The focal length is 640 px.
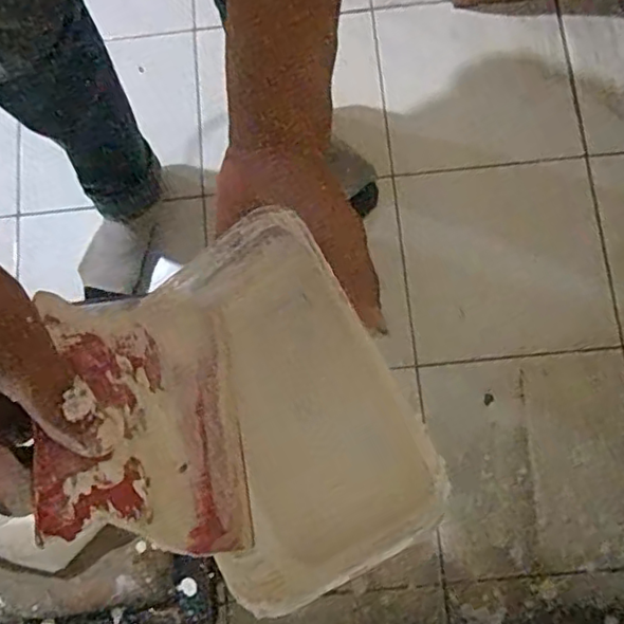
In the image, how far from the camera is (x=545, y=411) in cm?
91.7

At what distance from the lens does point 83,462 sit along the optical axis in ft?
0.855

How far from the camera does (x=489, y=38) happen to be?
1.019 metres

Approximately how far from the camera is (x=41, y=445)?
9.95 inches

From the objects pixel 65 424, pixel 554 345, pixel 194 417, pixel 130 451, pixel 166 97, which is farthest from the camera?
pixel 166 97

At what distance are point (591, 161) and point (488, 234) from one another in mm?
189

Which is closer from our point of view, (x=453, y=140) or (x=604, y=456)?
(x=604, y=456)

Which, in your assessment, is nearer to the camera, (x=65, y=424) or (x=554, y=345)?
(x=65, y=424)

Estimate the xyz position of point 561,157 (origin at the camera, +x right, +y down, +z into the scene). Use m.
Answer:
(0.385, -0.239, 0.988)

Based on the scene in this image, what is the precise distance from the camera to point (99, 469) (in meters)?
0.267

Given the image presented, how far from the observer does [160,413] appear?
11.76 inches

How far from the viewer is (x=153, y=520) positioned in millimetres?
274

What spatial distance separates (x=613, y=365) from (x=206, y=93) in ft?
2.492

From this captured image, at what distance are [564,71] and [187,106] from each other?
60.3 centimetres

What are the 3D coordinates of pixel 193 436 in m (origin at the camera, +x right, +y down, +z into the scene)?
(-0.057, 0.060, 0.308)

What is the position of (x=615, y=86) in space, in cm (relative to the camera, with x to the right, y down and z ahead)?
(46.6, -34.7, 98.4)

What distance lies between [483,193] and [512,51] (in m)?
0.235

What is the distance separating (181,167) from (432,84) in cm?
42.1

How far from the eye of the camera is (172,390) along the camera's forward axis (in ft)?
1.015

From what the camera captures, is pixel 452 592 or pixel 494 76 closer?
pixel 452 592

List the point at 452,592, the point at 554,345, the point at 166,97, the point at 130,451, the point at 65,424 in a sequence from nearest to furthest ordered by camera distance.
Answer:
the point at 65,424, the point at 130,451, the point at 452,592, the point at 554,345, the point at 166,97

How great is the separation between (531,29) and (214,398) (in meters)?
0.934

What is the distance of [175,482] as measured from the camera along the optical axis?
0.950 ft
